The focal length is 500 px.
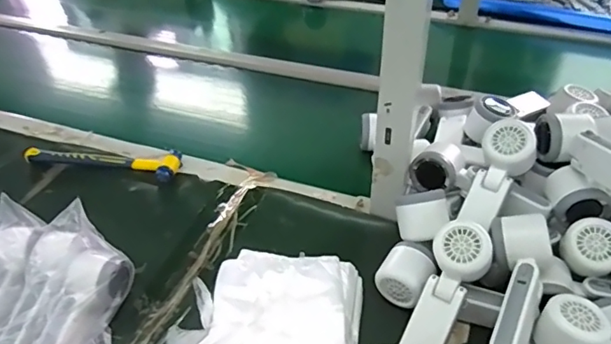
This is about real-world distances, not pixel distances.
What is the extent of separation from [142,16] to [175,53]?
1.931 ft

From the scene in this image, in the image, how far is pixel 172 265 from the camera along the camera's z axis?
62.9cm

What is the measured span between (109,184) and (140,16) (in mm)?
1018

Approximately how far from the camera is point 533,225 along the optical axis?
52.1 cm

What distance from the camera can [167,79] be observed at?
9.220ft

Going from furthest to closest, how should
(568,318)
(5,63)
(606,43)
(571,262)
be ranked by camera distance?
(5,63) → (606,43) → (571,262) → (568,318)

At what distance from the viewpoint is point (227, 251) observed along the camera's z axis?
63.2cm

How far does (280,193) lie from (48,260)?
29.4 cm

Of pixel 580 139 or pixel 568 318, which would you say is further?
pixel 580 139

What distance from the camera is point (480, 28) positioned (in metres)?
1.15

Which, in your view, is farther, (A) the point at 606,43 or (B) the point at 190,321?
(A) the point at 606,43

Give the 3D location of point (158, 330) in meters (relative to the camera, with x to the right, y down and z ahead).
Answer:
(-0.162, 0.175, 0.553)

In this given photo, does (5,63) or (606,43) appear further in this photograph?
(5,63)

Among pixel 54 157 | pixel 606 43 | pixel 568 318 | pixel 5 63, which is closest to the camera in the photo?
pixel 568 318

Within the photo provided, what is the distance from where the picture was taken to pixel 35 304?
533 millimetres

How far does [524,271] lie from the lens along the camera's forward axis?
0.49 meters

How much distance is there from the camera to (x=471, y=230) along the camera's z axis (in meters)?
0.52

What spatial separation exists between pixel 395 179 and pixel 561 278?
21.0 cm

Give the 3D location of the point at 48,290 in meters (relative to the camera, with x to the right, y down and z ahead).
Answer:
(-0.281, 0.130, 0.549)

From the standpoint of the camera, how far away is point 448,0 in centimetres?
121.1

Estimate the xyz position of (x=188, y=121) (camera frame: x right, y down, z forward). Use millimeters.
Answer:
(-673, -292, 2887)

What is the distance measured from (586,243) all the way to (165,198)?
53.7 cm

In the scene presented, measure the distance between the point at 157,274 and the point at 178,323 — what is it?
0.280ft
